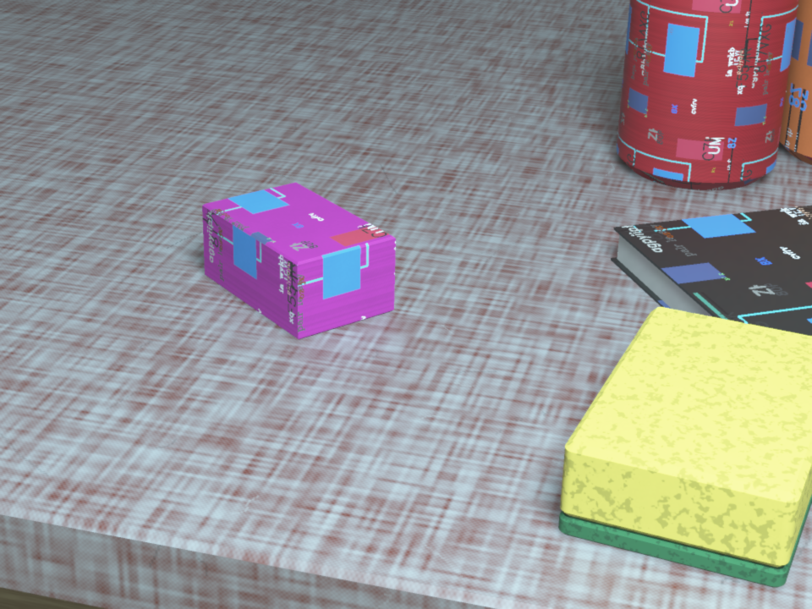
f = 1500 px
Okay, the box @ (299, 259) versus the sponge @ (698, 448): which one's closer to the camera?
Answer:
the sponge
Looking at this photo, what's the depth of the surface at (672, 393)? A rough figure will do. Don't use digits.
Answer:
forty-four centimetres
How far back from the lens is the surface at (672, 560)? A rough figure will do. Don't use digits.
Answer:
forty-one centimetres
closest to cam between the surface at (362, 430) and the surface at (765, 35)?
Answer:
the surface at (362, 430)
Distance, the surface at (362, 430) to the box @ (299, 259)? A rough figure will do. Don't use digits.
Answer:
seven centimetres
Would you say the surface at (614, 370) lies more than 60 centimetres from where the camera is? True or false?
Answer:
false
